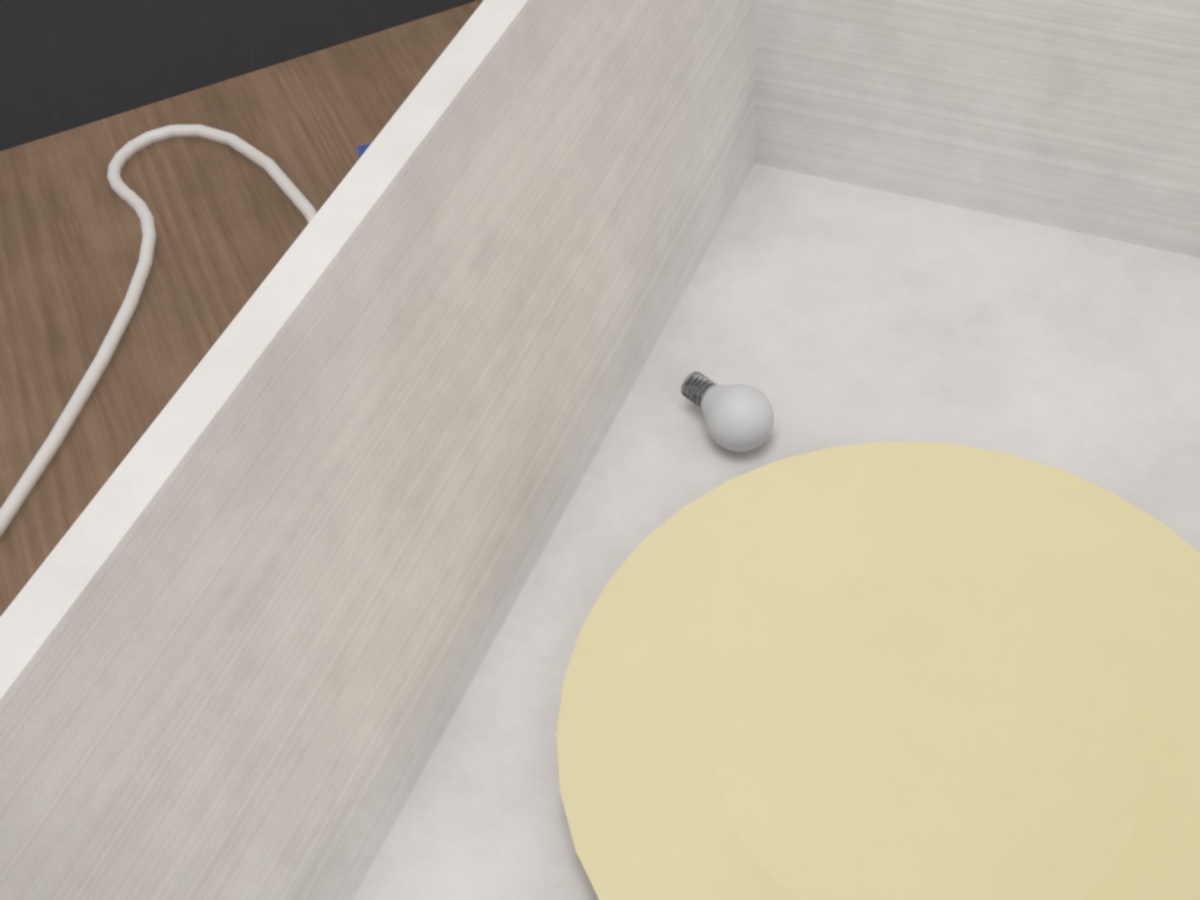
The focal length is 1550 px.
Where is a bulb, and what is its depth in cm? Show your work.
Position in the image: (731, 411)
Endpoints: (717, 442), (733, 384)
Size in pixels = √((733 − 717)² + (442 − 384)²) = 60 px
Real size ≈ 2.3 cm
Distance from the camera = focal length × real size / size in pixels = 1550 × 2.3 / 60 = 59.4 cm
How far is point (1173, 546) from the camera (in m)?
0.555
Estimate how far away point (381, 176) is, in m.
0.406
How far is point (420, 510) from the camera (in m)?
0.477
